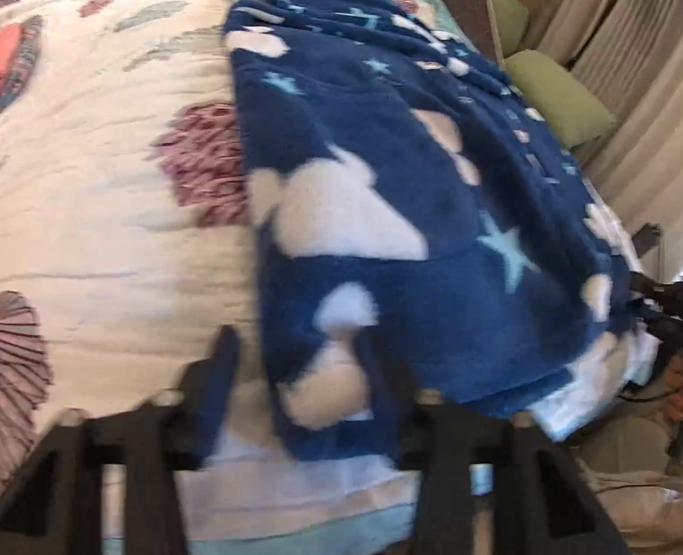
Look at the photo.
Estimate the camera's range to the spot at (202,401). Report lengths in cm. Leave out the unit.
7.4
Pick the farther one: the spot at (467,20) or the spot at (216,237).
spot at (467,20)
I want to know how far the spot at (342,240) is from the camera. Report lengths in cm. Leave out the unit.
11.1
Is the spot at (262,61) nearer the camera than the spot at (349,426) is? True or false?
false
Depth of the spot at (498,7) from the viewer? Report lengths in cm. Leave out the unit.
93.6
